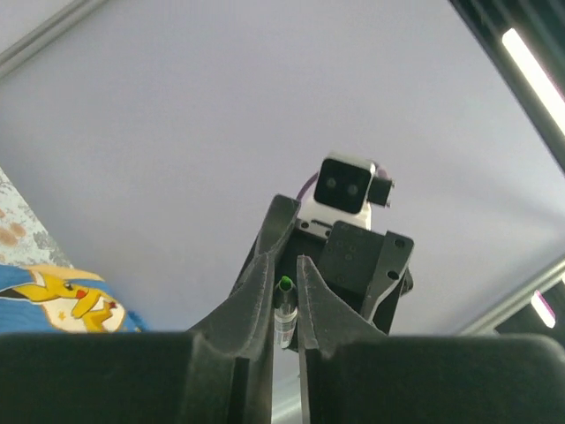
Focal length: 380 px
Need the camera-distance difference: the spot at (9, 193) minus the spot at (394, 398).
Options: 689 millimetres | 486 millimetres | 344 millimetres | 975 millimetres
=> 689 millimetres
How far into the scene is the spot at (191, 151), counting from the camera?
Options: 371 millimetres | 814 millimetres | 1788 millimetres | 169 millimetres
=> 814 millimetres
Quick one: depth of the spot at (66, 153)?
Options: 815 millimetres | 1334 millimetres
=> 815 millimetres
What's the z-distance of the spot at (474, 63) from the camera?
Options: 2734 millimetres | 1465 millimetres | 785 millimetres
=> 785 millimetres
How far back from the lens is the spot at (274, 54)?
Options: 387 millimetres | 3464 millimetres | 1668 millimetres | 803 millimetres
=> 803 millimetres
Tell me the distance from the viewpoint to the spot at (433, 268).
Options: 807 millimetres | 3556 millimetres | 1694 millimetres | 7468 millimetres
=> 807 millimetres
Roughly how far is the spot at (274, 54) from the spot at (9, 193) in the actual scene?
Options: 582 millimetres | 415 millimetres
=> 582 millimetres
